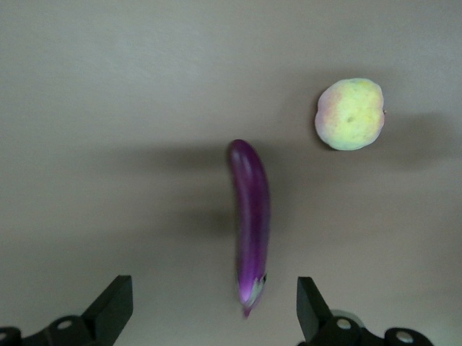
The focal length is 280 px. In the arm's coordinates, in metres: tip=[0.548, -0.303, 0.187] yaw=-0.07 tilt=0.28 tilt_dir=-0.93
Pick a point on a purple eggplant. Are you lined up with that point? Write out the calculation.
Purple eggplant: at (246, 167)
Where the gripper would land: (196, 182)
Error right in the image ≈ 0.055 m
Error up in the image ≈ 0.024 m
Image right, in the arm's axes = (cos(yaw), sin(yaw)) = (cos(-0.07), sin(-0.07)) = (0.998, -0.070)
Image up, in the arm's axes = (-sin(yaw), cos(yaw)) = (0.070, 0.998)
Move = error right × image right + error up × image up = 0.055 × (0.998, -0.070) + 0.024 × (0.070, 0.998) = (0.057, 0.020) m
New position = tip + move = (0.548, -0.303) + (0.057, 0.020) = (0.605, -0.283) m
Distance to move = √(0.057² + 0.020²) = 0.060 m
Lined up (within 0.02 m)? 0.060 ≥ 0.02, so no
